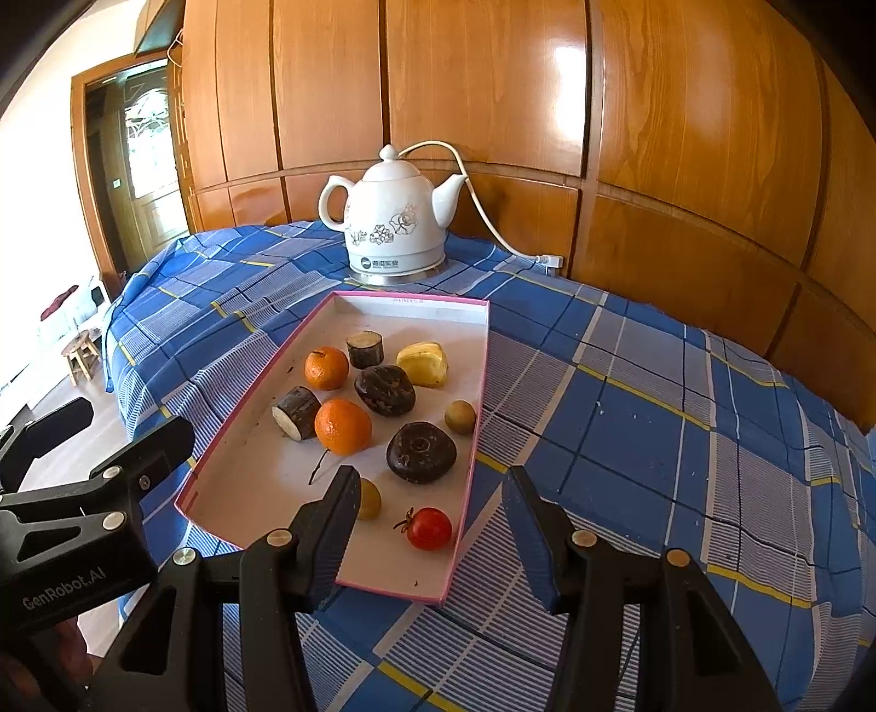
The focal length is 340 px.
Q1. Not the pixel distance, the real one: how far is the white flowered electric kettle seen at [395, 219] from the yellow fruit seen at [422, 363] (cm)? Round it.
A1. 23 centimeters

Q2. What distance separates the yellow fruit seen at [422, 363] from the camera (cm)? Round it.
A2. 29 centimeters

Q3. Let me know the depth of the white flowered electric kettle seen at [395, 219]. (in cm) Round it.
A3. 41 centimeters

Q4. Find the depth of the cherry tomato seen at [431, 527]. (in cm) Round it.
A4. 18 centimeters

